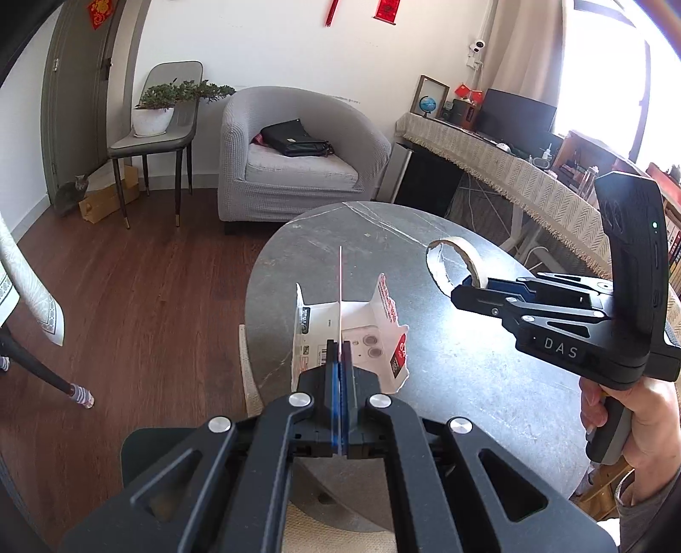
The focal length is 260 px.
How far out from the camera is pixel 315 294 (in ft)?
0.746

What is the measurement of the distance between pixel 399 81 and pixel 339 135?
676 mm

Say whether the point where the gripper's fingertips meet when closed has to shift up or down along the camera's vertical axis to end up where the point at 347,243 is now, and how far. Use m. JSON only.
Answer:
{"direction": "up", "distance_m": 0.079}

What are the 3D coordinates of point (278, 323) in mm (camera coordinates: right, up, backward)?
(-46, -31, -195)

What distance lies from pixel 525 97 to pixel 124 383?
2.242 m

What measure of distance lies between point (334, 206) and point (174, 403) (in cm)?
62.9

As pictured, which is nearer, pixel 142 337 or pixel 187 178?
pixel 142 337

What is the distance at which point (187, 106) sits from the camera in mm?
960

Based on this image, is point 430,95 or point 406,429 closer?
point 406,429

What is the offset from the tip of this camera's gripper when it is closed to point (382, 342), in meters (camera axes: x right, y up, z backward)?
(0.028, -0.002, -0.026)

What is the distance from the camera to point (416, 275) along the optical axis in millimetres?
288

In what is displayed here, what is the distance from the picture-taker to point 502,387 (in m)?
0.191

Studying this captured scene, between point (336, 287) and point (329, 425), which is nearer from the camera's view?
point (329, 425)

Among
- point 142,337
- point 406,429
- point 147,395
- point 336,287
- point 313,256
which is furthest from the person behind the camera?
point 142,337

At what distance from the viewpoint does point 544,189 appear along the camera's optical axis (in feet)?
2.293

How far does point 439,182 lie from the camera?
153.9 centimetres

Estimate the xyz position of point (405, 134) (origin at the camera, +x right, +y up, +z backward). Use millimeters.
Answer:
(443, 977, -1491)

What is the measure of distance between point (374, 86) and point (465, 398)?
1.710 m

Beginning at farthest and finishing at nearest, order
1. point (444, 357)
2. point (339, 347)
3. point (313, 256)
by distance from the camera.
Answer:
point (313, 256)
point (444, 357)
point (339, 347)

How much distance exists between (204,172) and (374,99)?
45.11 inches

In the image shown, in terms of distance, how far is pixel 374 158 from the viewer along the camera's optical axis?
1017 millimetres

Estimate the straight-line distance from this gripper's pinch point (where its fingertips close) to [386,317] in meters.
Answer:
0.046

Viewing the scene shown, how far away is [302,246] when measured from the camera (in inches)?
10.91

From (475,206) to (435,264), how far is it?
5.275 ft

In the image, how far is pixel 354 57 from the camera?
3.660 feet

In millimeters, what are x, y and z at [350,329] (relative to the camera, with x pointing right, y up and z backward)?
(8, -31, -168)

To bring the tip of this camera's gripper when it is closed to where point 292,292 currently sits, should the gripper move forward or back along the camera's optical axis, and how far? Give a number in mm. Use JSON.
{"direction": "forward", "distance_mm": 92}
